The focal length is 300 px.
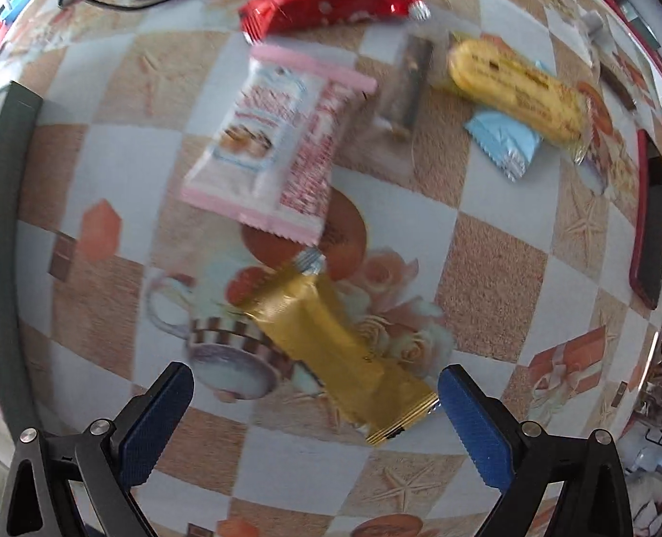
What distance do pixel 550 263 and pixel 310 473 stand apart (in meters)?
0.191

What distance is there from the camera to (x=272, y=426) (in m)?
0.141

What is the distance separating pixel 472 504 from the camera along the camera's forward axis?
0.160 meters

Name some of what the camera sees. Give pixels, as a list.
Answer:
- red-cased phone [651,221]
- gold packet [335,341]
- light-blue packet [502,145]
- red packet [330,4]
- yellow biscuit pack [517,92]
- pink-white packet [273,140]

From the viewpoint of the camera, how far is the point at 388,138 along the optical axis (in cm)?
13.1

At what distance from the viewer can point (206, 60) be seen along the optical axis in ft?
0.392

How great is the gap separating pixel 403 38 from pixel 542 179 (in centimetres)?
11.4

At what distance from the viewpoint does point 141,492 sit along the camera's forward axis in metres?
0.141

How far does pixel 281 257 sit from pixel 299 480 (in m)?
0.134

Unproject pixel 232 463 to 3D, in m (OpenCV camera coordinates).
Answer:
(-0.057, 0.116, 0.142)

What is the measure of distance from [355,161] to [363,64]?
5.6 cm

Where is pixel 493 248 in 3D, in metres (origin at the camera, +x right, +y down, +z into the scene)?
(0.087, -0.011, 0.140)

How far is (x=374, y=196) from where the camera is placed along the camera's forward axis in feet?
0.439

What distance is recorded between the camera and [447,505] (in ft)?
0.513

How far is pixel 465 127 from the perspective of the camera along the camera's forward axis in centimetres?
13.3
